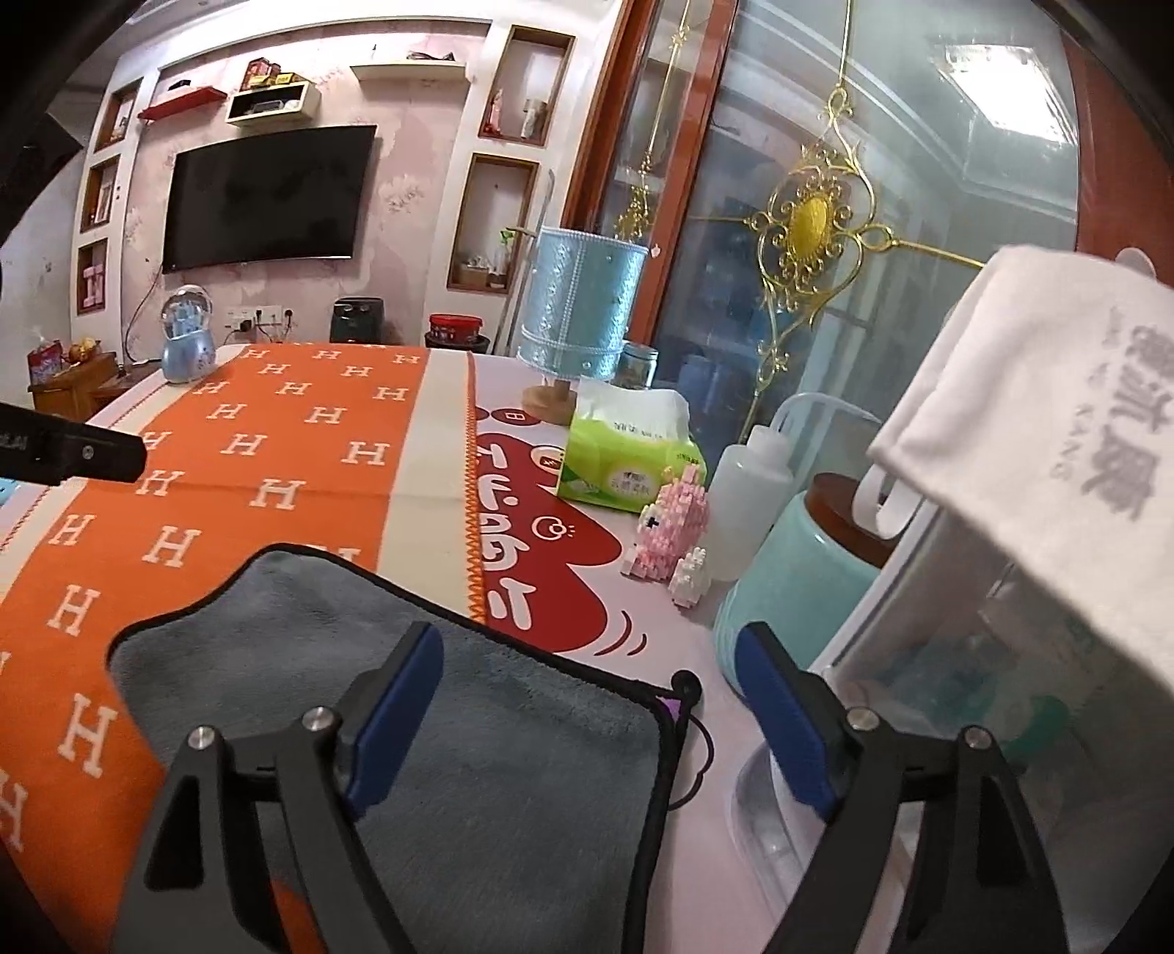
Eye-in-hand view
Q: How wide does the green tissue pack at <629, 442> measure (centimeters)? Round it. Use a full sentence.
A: In reality, the green tissue pack at <629, 442> is 13 centimeters wide.
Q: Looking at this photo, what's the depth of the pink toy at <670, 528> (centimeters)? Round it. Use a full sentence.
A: From the lens, the pink toy at <670, 528> is about 32 centimeters away.
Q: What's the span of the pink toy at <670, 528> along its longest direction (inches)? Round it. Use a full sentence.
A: At its longest, the pink toy at <670, 528> measures roughly 4 inches.
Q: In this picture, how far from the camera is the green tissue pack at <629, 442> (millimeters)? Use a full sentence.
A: Seen from the camera, the green tissue pack at <629, 442> lies at a depth of 409 millimeters.
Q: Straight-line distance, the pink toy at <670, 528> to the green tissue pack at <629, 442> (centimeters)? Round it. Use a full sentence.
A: The distance from the pink toy at <670, 528> to the green tissue pack at <629, 442> is 12 centimeters.
